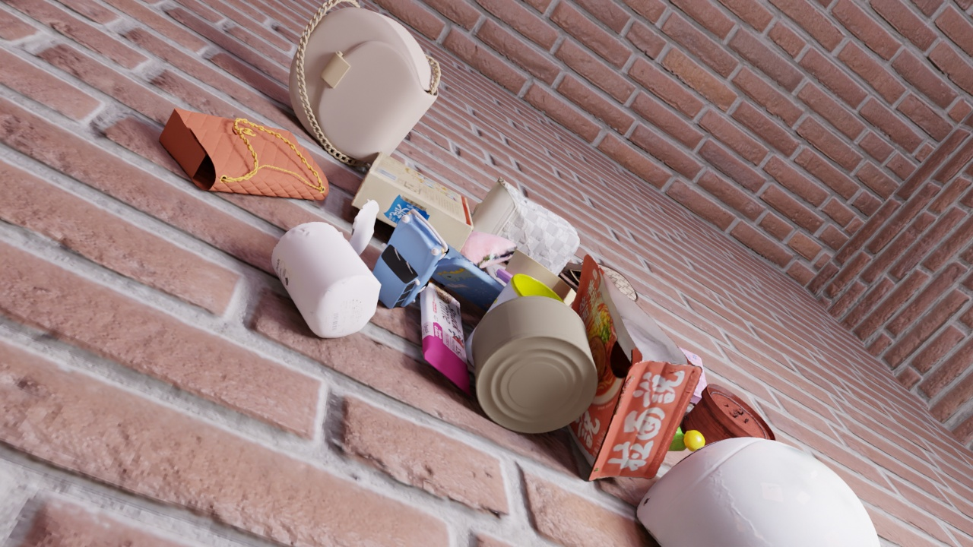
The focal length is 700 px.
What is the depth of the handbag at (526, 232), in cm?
114.7
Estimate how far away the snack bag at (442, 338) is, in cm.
79.7
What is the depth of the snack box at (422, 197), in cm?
98.2
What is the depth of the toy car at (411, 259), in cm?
74.9
